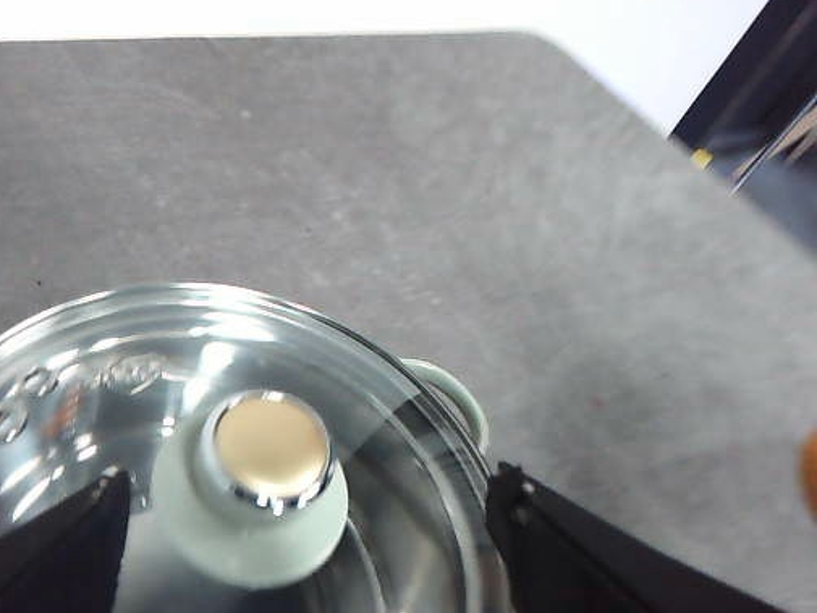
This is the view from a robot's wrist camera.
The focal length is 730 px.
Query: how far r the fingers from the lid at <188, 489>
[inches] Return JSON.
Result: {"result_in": 5.0}
